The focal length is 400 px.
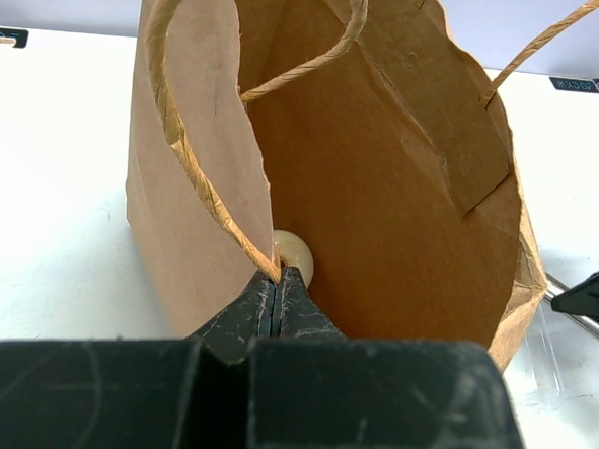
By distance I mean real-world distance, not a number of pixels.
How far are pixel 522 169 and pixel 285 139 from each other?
458 millimetres

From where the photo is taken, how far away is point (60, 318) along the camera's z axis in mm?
371

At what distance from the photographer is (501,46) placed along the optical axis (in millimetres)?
692

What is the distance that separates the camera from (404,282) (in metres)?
0.267

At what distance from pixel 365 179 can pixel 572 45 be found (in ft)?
2.239

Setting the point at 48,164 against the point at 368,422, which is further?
the point at 48,164

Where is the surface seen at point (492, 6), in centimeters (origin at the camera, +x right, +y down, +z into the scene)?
(29.8, -33.7, 61.8)

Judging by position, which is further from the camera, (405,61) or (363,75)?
(363,75)

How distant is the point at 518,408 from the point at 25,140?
0.632m

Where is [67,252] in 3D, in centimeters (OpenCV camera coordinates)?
(-23.8, 2.9, 40.1)

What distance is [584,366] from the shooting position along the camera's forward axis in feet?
1.575

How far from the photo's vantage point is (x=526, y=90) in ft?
2.382

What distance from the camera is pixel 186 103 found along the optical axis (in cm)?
18.6

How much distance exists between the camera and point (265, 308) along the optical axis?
0.102m

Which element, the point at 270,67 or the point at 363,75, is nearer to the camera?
the point at 363,75

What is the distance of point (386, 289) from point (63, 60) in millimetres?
506

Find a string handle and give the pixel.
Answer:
[186,151]

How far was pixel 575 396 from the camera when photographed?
0.458 metres
